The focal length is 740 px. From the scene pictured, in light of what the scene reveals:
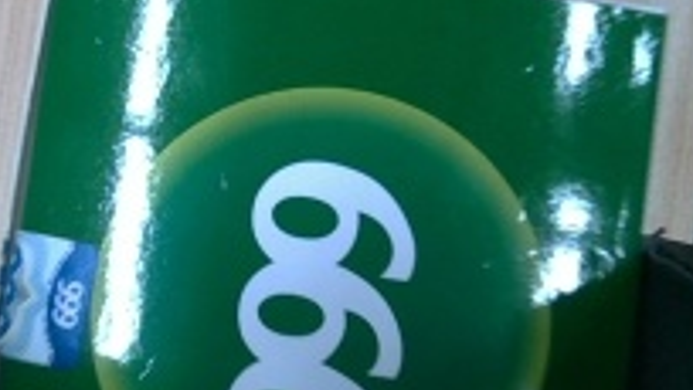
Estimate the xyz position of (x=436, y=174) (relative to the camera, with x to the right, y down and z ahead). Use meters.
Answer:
(0.010, -0.002, 0.090)

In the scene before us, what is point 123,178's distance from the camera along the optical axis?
83mm

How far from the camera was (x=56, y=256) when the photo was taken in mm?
81

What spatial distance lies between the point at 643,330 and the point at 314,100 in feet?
0.147

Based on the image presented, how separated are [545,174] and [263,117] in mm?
34

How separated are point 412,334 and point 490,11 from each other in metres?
0.039

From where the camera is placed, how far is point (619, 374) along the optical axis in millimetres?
84

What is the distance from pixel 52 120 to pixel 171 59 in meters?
0.016

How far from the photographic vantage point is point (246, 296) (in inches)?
3.33

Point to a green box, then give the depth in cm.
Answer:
[310,279], 8.6 cm

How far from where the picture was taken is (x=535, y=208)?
92 mm

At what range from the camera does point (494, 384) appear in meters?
0.090

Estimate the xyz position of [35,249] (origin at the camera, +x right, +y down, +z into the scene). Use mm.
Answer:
(-36, 6, 81)

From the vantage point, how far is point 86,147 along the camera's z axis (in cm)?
8.3

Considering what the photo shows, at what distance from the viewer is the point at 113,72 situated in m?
0.083
